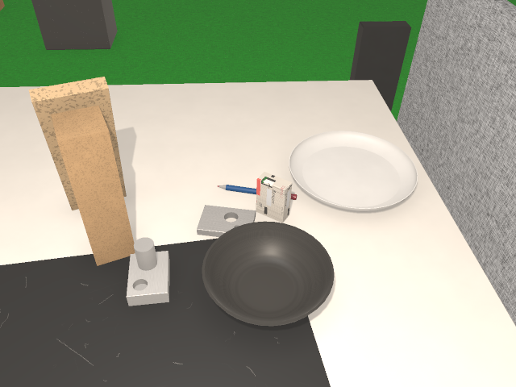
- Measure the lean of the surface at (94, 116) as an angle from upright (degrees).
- 90 degrees
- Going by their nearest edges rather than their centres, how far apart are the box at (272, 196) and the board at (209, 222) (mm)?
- 7 mm
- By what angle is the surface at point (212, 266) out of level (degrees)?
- 57 degrees
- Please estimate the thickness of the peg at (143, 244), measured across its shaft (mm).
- 24 mm
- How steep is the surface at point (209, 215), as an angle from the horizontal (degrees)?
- 0 degrees
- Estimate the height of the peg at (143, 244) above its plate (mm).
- 34 mm
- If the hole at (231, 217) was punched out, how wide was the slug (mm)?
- 20 mm
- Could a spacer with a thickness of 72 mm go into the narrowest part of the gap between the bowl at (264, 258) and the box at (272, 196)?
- no
